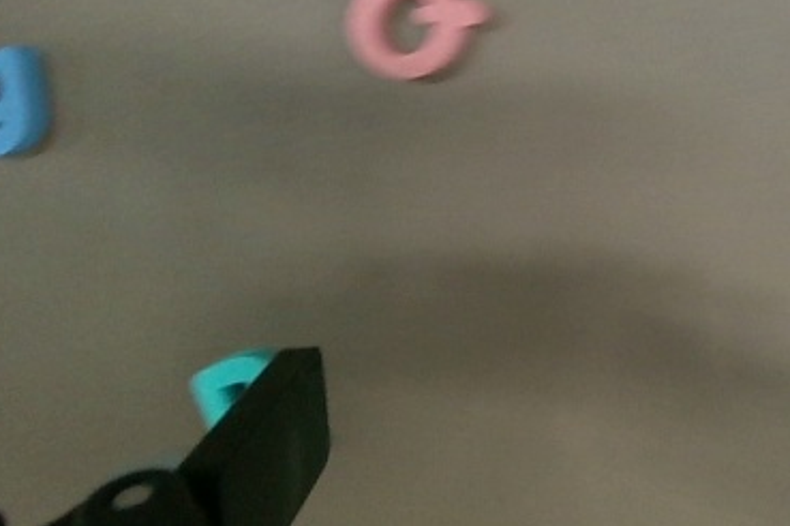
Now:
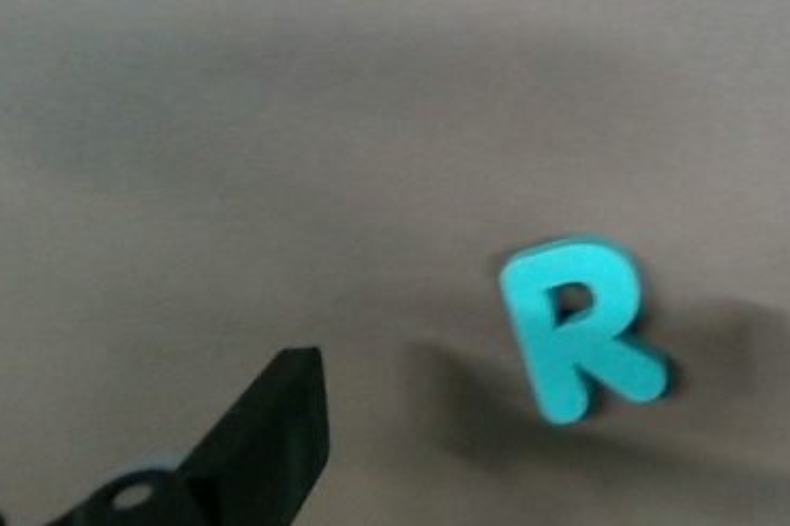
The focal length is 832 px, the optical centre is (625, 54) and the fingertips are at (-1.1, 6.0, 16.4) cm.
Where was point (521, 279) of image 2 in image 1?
[205, 381]
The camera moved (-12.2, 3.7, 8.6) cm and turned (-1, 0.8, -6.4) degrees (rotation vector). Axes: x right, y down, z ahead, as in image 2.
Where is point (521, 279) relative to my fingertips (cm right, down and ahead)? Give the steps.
Same point in image 1: (205, 381)
Lens distortion: small
Without the rotation = (205, 381) rotated by (1, -0.8, 6.4) degrees = (160, 317)
Parallax in x = 160 - 521 = -361 px
Pixels from centre = 160 - 625 = -465 px
Depth = (focal length * move right - pixels from centre * move ahead) / parallax = (832 * (-12.2) - (-465) * 8.6) / (-361) = (-10150.4 - (-3999)) / (-361) = -6151.4 / (-361) = 17.0 cm
Right of the camera = (x - centre x) * depth / focal length = (521 - 625) * 17.0 / 832 = -2.1 cm
Down from the camera = (y - centre y) * depth / focal length = (279 - 54) * 17.0 / 832 = 4.6 cm
Offset = (right, down, depth) - fingertips = (-2.1, 4.6, 17.0) - (-1.1, 6.0, 16.4) = (-1.0, -1.4, 0.6) cm
Would closing now pinch that exact spot? maybe
